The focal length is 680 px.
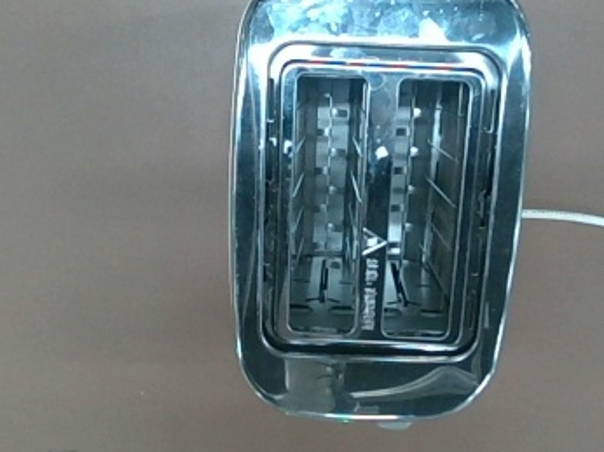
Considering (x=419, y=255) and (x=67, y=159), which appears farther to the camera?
(x=67, y=159)

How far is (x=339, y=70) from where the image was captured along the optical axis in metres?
0.341

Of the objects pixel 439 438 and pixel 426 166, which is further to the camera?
pixel 439 438

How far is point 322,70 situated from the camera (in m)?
0.342

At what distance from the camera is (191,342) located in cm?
57.2

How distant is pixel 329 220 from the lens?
0.372m

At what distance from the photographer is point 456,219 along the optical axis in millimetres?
364

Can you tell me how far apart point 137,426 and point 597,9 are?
1.662ft

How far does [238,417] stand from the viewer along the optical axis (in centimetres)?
58.5

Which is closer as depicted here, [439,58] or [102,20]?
[439,58]

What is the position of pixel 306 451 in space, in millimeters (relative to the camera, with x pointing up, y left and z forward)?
(-197, -4, 589)

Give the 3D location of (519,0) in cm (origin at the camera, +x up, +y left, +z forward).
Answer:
(16.9, -16.4, 50.0)

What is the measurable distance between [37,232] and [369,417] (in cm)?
32.4

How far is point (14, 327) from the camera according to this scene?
57.6 centimetres

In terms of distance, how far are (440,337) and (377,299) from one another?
0.137 feet

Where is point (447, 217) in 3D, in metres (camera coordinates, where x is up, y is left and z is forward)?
(0.005, -0.080, 0.366)

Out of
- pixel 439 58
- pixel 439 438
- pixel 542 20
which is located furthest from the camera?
pixel 439 438

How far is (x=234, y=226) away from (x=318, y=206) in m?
0.047

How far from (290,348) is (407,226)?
0.094 meters

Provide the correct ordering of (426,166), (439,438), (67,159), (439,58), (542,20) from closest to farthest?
(439,58)
(426,166)
(542,20)
(67,159)
(439,438)

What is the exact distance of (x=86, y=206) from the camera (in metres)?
0.551

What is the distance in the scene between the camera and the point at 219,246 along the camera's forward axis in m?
0.553

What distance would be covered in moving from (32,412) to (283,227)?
358 mm
